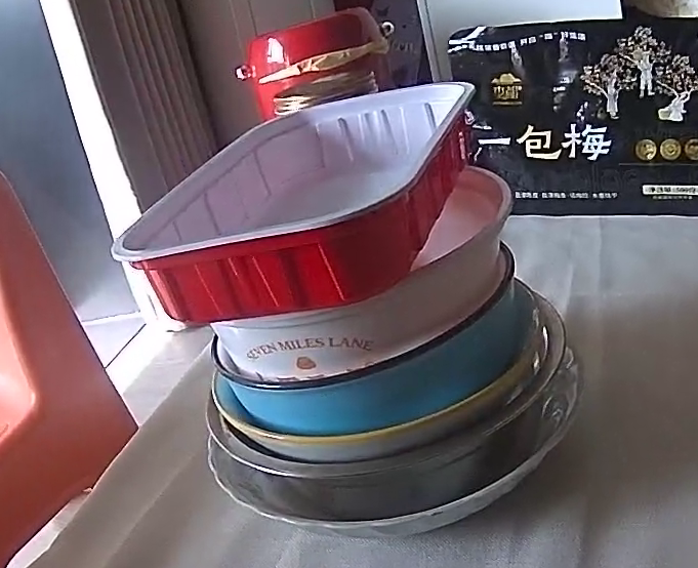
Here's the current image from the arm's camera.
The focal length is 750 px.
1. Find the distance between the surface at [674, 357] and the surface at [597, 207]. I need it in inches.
About 9.0 in.
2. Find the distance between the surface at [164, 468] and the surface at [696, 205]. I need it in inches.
About 17.5 in.
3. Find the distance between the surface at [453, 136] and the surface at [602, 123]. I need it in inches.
About 13.2 in.
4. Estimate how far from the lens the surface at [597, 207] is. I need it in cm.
About 61.2 cm.
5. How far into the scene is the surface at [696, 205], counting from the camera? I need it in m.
About 0.570 m.
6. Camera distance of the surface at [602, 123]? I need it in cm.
About 59.2 cm.
